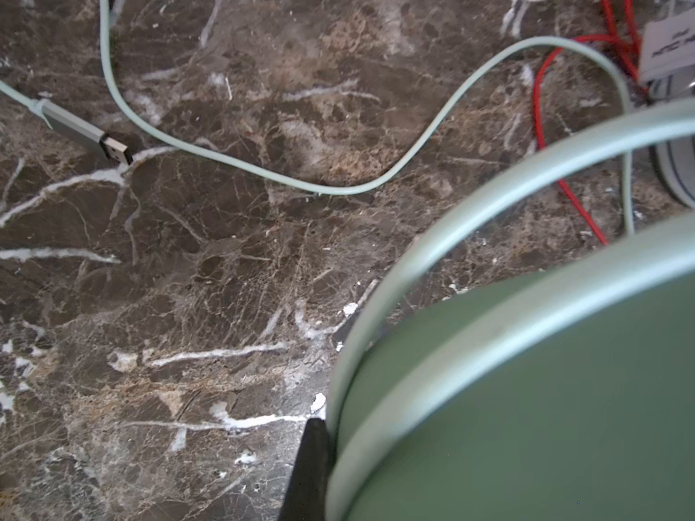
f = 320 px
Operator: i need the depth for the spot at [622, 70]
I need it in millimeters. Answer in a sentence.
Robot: The camera is separated from the spot at [622, 70] by 219 millimeters.
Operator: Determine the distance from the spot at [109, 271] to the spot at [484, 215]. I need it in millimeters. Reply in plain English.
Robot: Straight-line distance, the spot at [109, 271] to the spot at [484, 215]: 204 millimeters.
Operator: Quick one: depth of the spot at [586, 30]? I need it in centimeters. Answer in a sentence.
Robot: The spot at [586, 30] is at a depth of 21.6 centimeters.
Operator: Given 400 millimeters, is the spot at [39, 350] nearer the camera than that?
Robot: yes
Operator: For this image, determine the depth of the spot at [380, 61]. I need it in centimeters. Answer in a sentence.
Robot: The spot at [380, 61] has a depth from the camera of 19.8 centimeters.
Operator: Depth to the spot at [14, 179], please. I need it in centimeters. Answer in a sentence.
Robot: Relative to the camera, the spot at [14, 179] sits at a depth of 17.2 centimeters.
